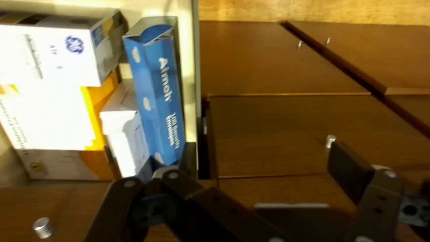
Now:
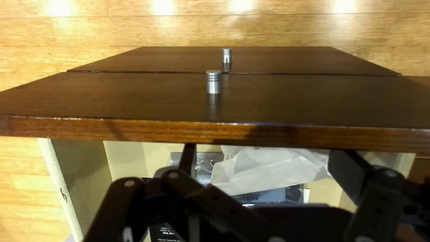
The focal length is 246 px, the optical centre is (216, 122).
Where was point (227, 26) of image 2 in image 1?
out of view
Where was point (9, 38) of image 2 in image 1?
out of view
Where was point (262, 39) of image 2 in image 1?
out of view
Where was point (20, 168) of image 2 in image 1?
out of view
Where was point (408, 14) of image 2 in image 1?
out of view
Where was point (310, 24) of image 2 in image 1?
out of view
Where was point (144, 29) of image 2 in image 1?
out of view
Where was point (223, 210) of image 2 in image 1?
on the gripper
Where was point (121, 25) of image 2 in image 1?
out of view
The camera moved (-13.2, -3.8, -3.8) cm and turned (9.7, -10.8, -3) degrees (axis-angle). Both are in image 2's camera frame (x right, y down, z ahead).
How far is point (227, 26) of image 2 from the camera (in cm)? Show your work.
Match in image 1: out of view, so can't triangulate
Depth by eye ≈ 114.7 cm
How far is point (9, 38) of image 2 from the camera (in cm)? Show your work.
Match in image 1: out of view, so can't triangulate
Depth by eye ≈ 127.4 cm
